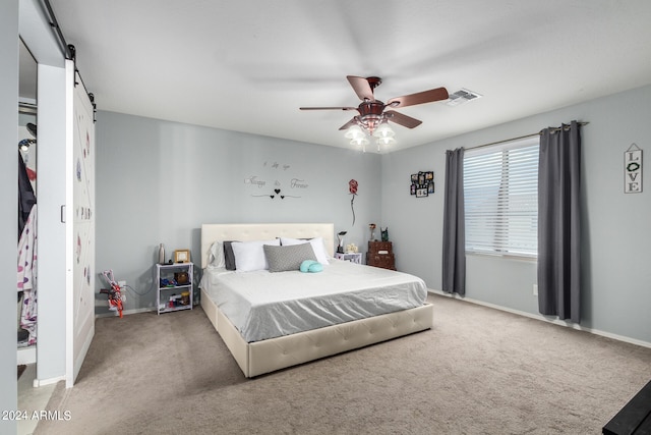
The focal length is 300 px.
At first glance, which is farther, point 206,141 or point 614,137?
point 206,141

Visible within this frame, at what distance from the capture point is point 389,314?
117 inches

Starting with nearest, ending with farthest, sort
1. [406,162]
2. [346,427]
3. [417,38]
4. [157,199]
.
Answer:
[346,427]
[417,38]
[157,199]
[406,162]

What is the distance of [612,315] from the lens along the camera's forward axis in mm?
3098

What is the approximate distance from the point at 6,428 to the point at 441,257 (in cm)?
479

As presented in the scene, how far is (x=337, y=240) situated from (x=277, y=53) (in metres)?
3.58

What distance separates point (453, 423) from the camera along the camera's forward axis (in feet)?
5.97

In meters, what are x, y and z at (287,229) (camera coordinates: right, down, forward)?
(-0.59, 0.19, 4.70)

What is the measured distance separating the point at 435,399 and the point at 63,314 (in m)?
2.74

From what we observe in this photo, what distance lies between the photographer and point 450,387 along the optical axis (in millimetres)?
2188

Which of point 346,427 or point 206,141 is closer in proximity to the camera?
point 346,427

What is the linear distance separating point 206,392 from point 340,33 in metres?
2.66

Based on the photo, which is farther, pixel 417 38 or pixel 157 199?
pixel 157 199

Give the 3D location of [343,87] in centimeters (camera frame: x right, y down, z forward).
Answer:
(17, -126, 292)

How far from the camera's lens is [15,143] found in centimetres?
106

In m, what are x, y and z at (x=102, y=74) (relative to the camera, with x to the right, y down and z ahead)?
(-2.02, -1.29, 2.73)

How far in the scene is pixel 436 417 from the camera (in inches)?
73.8

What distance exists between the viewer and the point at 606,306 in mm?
3139

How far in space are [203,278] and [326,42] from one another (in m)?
3.11

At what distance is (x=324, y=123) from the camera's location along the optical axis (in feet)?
13.3

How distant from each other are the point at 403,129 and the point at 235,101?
2.34 m

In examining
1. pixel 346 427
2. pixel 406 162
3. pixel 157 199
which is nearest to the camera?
pixel 346 427

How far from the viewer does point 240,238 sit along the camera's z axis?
4320mm
